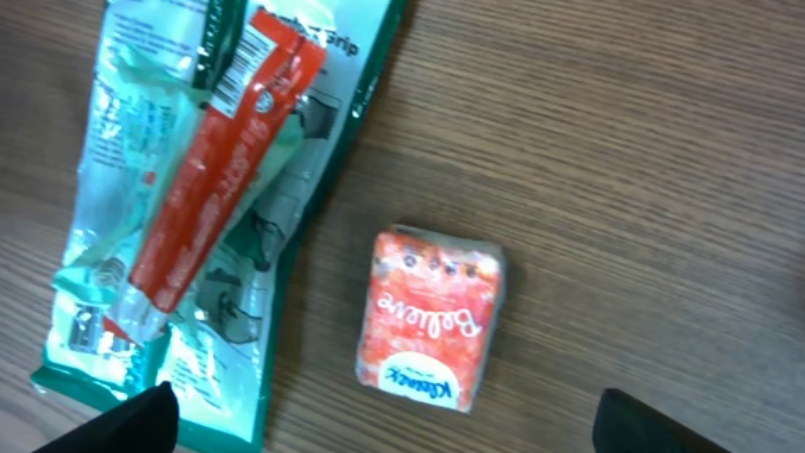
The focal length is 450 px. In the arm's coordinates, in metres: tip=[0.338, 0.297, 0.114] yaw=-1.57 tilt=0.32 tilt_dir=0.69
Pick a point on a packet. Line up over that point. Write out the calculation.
Packet: at (438, 271)
Going straight down, the gripper lands at: (433, 287)
Offset right in the image ≈ 0.001 m
Offset up in the image ≈ 0.006 m
Image right, in the arm's axes = (cos(yaw), sin(yaw)) = (cos(-1.57), sin(-1.57)) = (0.001, -1.000)
Image up, in the arm's axes = (-sin(yaw), cos(yaw)) = (1.000, 0.001)
Move = offset right · image right + offset up · image up = 0.001 · (0.001, -1.000) + 0.006 · (1.000, 0.001) = (0.006, -0.001) m
Target = tip + move = (0.338, 0.297) + (0.006, -0.001) = (0.344, 0.296) m
Distance to move = √(0.006² + (-0.001)²) = 0.006 m
Already lined up (within 0.02 m)? 0.006 < 0.02, so yes
